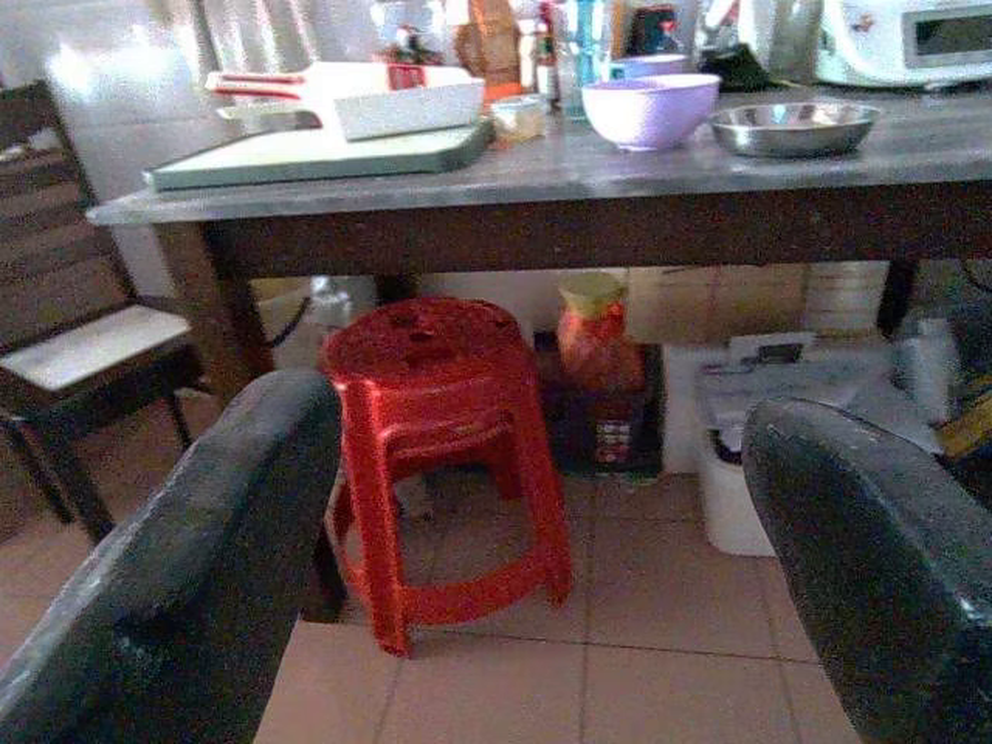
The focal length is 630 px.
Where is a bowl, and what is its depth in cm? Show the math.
Position in the image: (648, 112)
Endpoints: (588, 118), (713, 108)
Apparent size = sqrt((713 - 588)^2 + (118 - 108)^2) = 125 px
Physical size: about 12.4 cm
Distance from the camera = focal length * physical size / apparent size = 630 * 12.4 / 125 = 62.5 cm
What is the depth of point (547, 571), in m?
1.00
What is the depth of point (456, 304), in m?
0.97
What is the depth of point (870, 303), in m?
1.08
